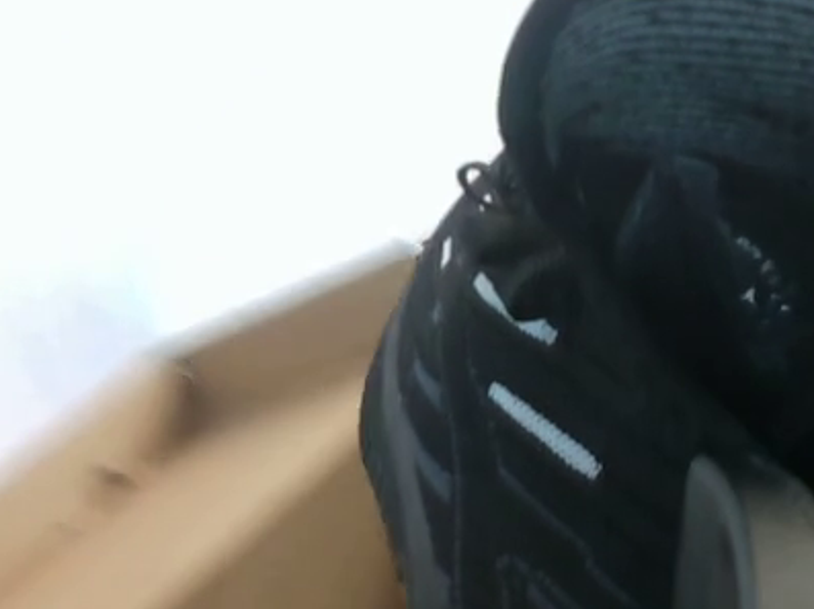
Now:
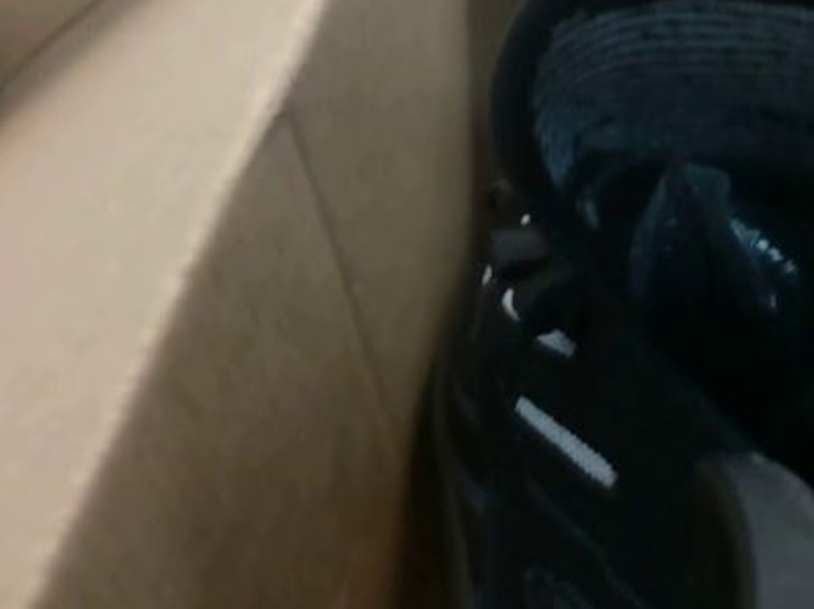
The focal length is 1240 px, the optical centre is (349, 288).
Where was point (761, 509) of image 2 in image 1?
on the gripper
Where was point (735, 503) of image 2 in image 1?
on the gripper
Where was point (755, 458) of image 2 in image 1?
on the gripper
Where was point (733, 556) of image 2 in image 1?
on the gripper
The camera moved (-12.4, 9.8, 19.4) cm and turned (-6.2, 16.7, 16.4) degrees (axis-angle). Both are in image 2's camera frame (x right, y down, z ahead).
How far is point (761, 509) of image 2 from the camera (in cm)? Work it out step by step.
Match in image 1: it moves with the camera, so can't triangulate
Depth by eye ≈ 9.6 cm
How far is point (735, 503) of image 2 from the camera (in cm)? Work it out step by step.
Match in image 1: it moves with the camera, so can't triangulate
Depth by eye ≈ 9.7 cm
